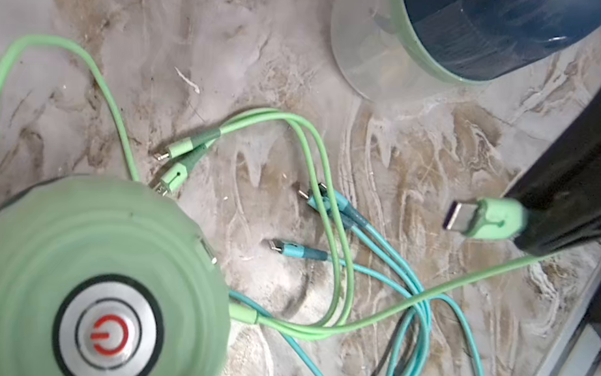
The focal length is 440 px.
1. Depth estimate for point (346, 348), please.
Roughly 28.4 cm from the viewpoint.
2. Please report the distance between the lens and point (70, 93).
Roughly 20.2 cm from the viewpoint.
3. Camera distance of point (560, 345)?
The depth is 38.9 cm.
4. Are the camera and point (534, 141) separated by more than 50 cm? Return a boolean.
false
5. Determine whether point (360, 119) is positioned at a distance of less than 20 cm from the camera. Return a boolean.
false
